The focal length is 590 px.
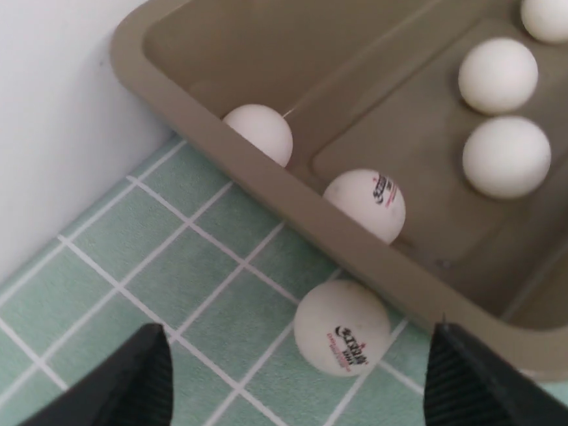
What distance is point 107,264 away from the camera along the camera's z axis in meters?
0.29

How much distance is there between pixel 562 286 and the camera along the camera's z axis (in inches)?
9.62

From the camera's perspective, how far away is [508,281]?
27.3 centimetres

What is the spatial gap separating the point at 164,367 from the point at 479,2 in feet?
1.17

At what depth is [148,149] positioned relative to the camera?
1.086 feet

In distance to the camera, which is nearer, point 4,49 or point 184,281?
point 4,49

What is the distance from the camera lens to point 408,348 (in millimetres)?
260

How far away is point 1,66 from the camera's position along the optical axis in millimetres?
233

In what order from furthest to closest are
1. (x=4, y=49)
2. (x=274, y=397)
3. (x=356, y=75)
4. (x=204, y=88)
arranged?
(x=356, y=75) > (x=204, y=88) > (x=274, y=397) > (x=4, y=49)

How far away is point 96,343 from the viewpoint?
272mm

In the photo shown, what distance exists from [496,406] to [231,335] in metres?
0.20

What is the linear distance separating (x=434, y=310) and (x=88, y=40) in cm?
18.9

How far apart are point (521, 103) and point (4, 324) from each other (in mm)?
285

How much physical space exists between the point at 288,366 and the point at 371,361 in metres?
0.04

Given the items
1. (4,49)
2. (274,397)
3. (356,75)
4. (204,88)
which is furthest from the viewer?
(356,75)

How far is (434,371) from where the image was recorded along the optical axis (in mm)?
111

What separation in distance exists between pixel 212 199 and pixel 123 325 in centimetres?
7.9

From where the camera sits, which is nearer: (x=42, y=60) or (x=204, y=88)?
(x=42, y=60)

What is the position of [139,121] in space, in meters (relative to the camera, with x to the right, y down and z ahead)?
(-0.077, -0.049, 0.314)

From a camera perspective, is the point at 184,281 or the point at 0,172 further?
the point at 184,281

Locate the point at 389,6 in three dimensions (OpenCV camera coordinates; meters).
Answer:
(0.064, -0.126, 0.361)

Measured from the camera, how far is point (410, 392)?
0.25m

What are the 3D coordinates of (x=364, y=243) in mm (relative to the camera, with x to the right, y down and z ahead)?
(26, 10, 192)
